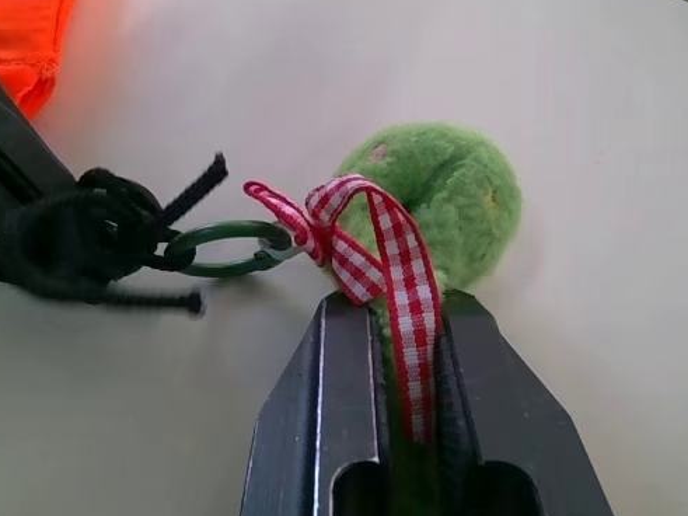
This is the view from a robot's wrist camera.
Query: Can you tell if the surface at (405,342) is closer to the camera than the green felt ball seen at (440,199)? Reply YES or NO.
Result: YES
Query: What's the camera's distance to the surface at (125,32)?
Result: It's roughly 14.8cm from the lens.
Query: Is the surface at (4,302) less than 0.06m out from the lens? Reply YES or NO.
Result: NO
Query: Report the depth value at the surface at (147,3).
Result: The camera is 15.6cm from the surface at (147,3).
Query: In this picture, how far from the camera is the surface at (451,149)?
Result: The surface at (451,149) sits about 9.8cm away.
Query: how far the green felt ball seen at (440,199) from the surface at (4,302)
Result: Around 7.9cm.
